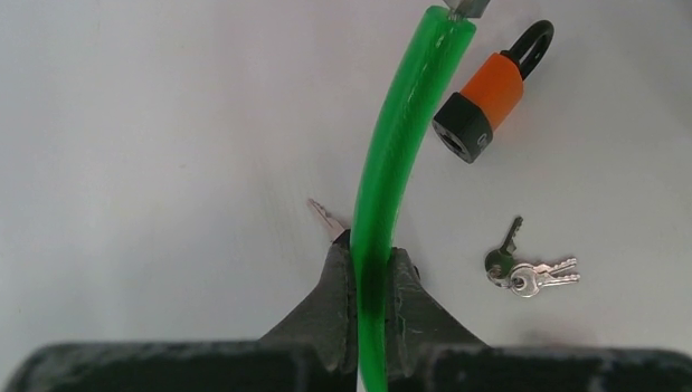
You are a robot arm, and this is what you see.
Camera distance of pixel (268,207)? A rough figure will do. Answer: 0.29 m
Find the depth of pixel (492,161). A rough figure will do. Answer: 0.24 m
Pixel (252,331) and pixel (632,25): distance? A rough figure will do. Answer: 0.26 m
